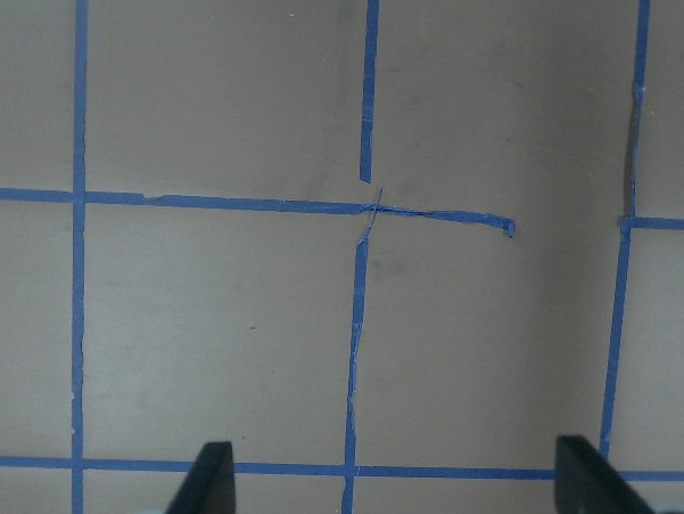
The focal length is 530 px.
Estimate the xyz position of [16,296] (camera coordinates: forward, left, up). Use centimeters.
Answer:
(46.5, 28.4, -3.5)

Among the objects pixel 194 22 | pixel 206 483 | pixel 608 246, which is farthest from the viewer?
pixel 608 246

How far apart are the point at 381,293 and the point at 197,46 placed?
264 mm

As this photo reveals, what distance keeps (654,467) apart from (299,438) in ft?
1.120

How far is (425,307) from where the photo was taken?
0.477m

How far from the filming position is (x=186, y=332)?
0.473 metres

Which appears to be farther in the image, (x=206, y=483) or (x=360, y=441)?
(x=360, y=441)

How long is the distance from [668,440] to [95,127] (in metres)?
0.597

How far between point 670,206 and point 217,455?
48.2 cm

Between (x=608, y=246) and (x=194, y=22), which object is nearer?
(x=194, y=22)

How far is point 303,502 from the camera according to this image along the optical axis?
19.37 inches

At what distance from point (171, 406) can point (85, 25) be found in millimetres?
335

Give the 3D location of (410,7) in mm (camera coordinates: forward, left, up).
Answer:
(450, -58, 212)

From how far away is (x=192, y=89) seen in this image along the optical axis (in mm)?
452

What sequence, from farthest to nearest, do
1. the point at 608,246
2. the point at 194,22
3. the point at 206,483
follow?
the point at 608,246
the point at 194,22
the point at 206,483

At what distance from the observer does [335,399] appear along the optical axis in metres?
0.483

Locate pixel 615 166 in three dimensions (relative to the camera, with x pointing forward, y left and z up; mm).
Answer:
(468, -244, 80)

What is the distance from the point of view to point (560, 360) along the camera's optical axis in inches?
19.11

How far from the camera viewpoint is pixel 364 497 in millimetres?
493

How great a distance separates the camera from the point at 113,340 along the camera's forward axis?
47.1cm

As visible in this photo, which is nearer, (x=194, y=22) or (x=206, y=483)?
(x=206, y=483)

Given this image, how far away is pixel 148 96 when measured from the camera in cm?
45.1

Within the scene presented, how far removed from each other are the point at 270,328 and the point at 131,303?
0.406 ft
